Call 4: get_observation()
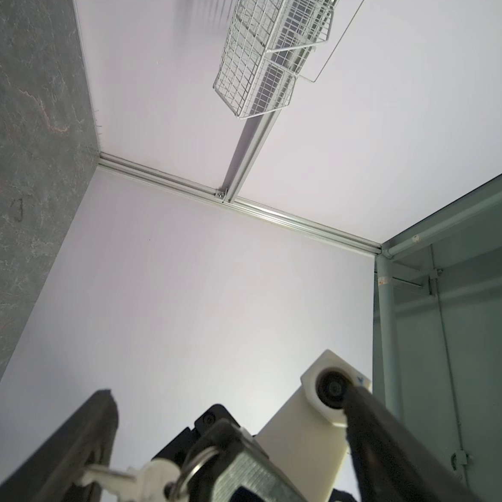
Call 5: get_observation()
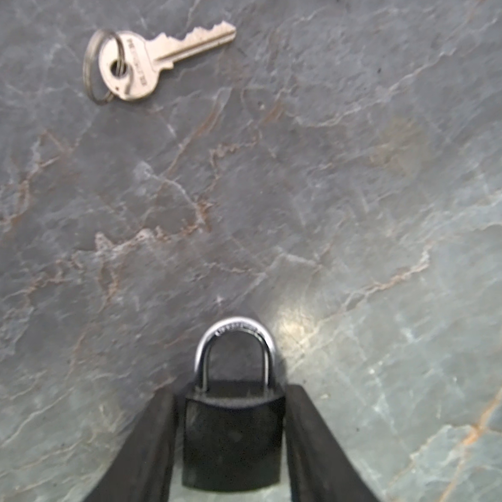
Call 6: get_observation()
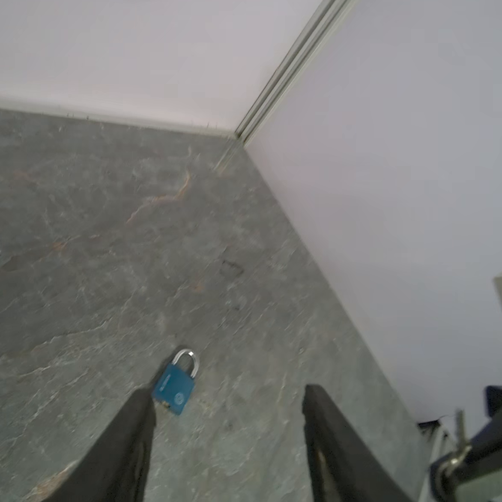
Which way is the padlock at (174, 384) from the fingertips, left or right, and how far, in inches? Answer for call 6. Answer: left by 2 in
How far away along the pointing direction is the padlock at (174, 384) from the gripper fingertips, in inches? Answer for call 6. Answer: 6 in
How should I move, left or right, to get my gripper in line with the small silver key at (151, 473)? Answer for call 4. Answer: left
